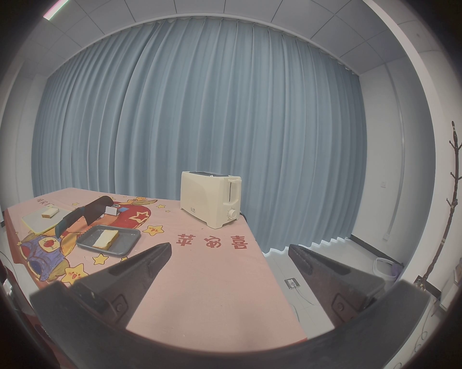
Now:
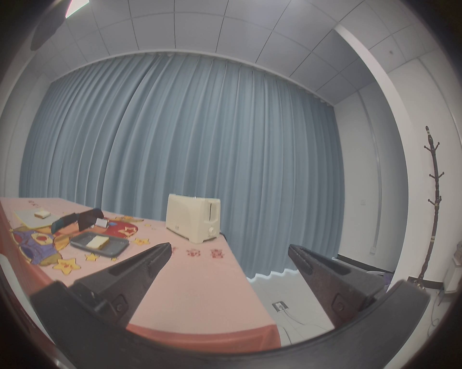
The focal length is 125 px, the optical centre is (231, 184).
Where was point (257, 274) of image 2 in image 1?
[271, 249]
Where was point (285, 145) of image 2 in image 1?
[308, 114]
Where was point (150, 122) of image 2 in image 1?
[156, 94]
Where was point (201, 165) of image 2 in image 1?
[215, 136]
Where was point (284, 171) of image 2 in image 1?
[305, 142]
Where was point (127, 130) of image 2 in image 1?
[133, 106]
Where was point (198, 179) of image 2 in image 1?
[213, 151]
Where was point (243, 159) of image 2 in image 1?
[261, 128]
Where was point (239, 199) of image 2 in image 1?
[257, 171]
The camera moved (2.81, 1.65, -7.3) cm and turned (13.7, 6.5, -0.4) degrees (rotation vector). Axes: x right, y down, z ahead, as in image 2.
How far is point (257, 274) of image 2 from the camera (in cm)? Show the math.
Match in image 1: (271, 249)
Lens distortion: too large to triangulate
Estimated depth ≈ 120.1 cm
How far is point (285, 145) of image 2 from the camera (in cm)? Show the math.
Match in image 1: (308, 114)
Lens distortion: too large to triangulate
Estimated depth ≈ 137.0 cm
